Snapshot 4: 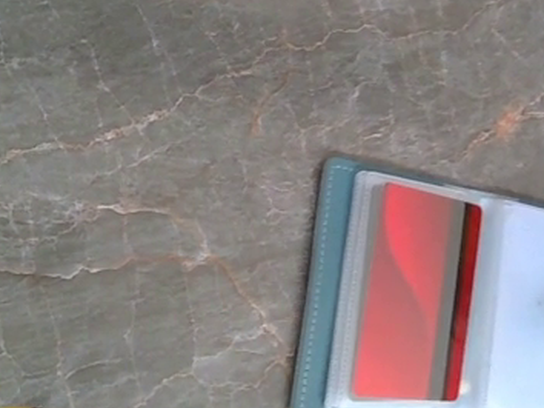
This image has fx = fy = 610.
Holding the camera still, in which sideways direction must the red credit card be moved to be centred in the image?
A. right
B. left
B. left
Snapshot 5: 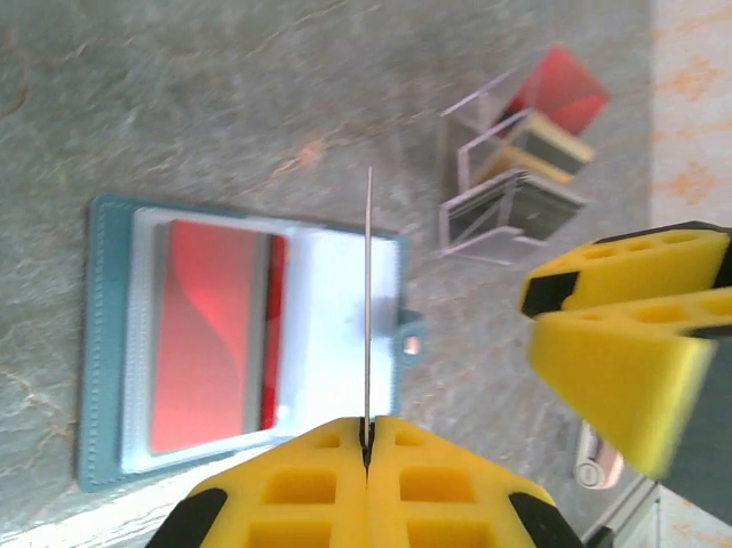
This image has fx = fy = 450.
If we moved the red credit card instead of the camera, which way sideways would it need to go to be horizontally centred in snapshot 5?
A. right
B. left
A. right
